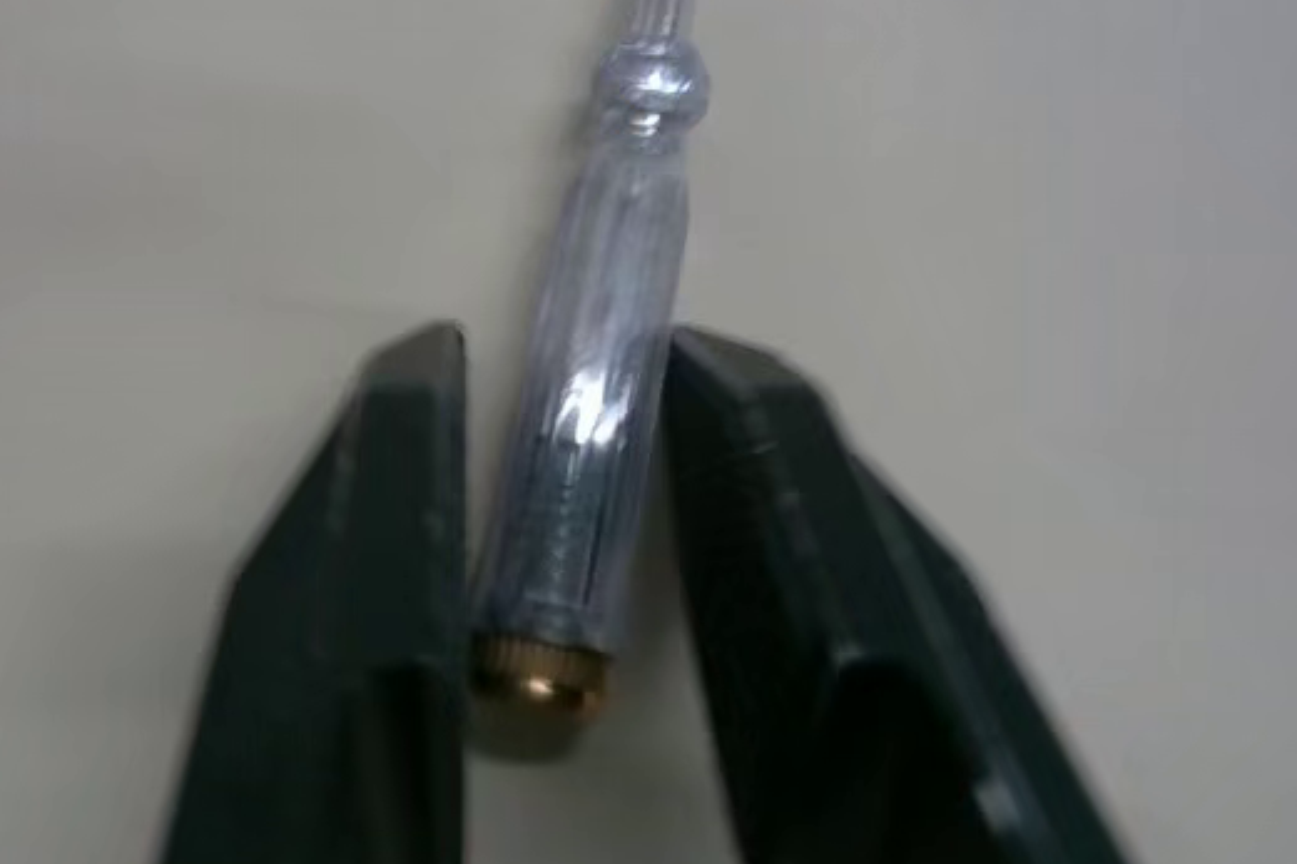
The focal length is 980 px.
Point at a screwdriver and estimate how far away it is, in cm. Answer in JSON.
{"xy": [578, 454], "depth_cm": 9.1}
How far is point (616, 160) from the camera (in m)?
0.103
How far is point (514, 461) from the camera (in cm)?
9.3
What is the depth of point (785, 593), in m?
0.064
